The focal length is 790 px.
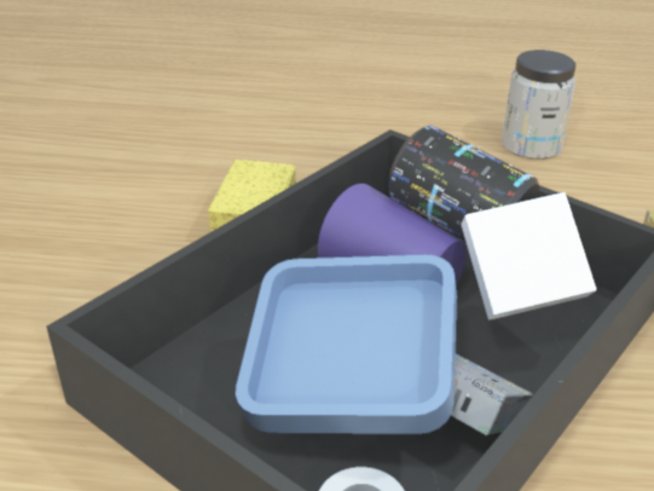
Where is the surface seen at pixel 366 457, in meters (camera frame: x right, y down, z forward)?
(0.028, 0.147, 0.544)

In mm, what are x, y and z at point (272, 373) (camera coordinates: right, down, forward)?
(-38, 89, 548)

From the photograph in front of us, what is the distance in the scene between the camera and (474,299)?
2.261 feet

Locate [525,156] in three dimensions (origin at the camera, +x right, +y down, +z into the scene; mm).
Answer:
(230, -103, 903)

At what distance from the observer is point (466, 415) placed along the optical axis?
51.8cm

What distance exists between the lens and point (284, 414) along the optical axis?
1.640ft

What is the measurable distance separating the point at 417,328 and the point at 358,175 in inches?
10.01

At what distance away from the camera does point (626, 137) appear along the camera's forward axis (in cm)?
95.9

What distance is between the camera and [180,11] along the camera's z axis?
1.31 meters

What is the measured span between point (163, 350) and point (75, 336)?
0.346 ft

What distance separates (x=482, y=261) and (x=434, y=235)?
0.07m

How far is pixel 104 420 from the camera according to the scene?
555 mm

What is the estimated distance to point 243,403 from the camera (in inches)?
20.16

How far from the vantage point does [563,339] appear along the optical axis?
0.65 metres

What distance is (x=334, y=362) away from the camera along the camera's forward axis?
1.786 feet
